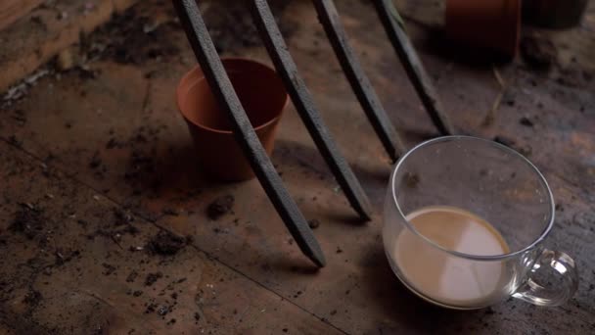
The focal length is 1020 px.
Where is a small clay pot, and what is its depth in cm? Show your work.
Location: (216, 121)
Edge pixels: (205, 170), (256, 62)
Size in pixels = √((256 − 205)² + (170 − 62)²) = 119 px
Real size ≈ 8.2 cm
Depth = focal length × real size ÷ size in pixels = 1020 × 8.2 ÷ 119 = 70.3 cm
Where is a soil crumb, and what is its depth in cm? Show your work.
Location: (166, 244)
Edge pixels: (148, 245), (186, 243)
Size in pixels = √((186 − 148)² + (245 − 243)²) = 38 px
Real size ≈ 2.5 cm
Depth = focal length × real size ÷ size in pixels = 1020 × 2.5 ÷ 38 = 67.1 cm
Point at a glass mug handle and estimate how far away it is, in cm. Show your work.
Location: (540, 270)
Edge pixels: (526, 301), (572, 260)
Size in pixels = √((572 − 526)² + (301 − 260)²) = 62 px
Real size ≈ 3.7 cm
Depth = focal length × real size ÷ size in pixels = 1020 × 3.7 ÷ 62 = 60.9 cm
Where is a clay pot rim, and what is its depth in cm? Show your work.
Location: (203, 77)
Edge pixels: (176, 91), (288, 96)
Size in pixels = √((288 − 176)² + (96 − 91)²) = 112 px
Real size ≈ 7.5 cm
Depth = focal length × real size ÷ size in pixels = 1020 × 7.5 ÷ 112 = 68.3 cm
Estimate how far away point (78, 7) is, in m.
0.783
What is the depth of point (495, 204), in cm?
68.7
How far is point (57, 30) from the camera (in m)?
0.762
